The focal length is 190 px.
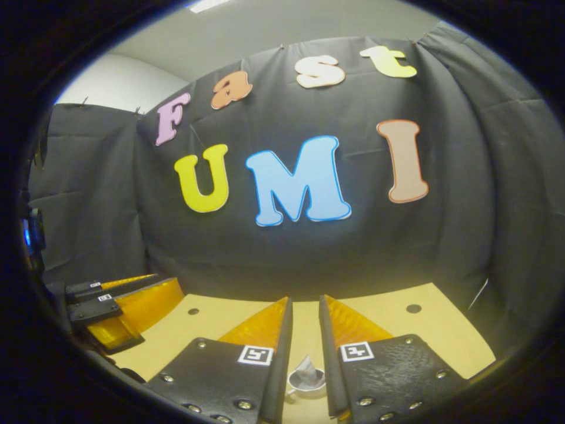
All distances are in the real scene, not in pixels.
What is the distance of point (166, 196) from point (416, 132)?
1105 millimetres

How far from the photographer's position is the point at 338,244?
1.956ft

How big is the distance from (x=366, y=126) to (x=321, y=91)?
0.743 feet

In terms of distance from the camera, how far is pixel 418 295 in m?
0.493

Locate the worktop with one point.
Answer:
[442,335]

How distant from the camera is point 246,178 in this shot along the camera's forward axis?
0.691m

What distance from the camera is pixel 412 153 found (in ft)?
1.586

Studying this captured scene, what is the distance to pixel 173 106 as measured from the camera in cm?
79.8

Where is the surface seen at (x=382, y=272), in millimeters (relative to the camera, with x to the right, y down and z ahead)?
(342, 231, 571)

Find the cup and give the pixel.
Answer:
[307,381]

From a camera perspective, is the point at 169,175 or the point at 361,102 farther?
the point at 169,175

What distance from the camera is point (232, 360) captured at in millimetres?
56

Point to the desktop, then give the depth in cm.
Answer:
(383, 318), 44.7 cm

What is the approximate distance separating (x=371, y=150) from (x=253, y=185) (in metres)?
0.419

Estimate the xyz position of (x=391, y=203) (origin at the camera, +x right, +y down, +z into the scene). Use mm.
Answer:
(332, -37, 530)

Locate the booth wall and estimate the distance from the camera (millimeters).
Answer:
(301, 253), 645 millimeters

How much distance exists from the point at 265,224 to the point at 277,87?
608 millimetres

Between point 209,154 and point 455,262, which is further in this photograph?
point 209,154

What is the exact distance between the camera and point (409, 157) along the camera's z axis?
19.24 inches

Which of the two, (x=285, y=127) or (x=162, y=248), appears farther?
(x=162, y=248)

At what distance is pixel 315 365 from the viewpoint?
1.039 ft
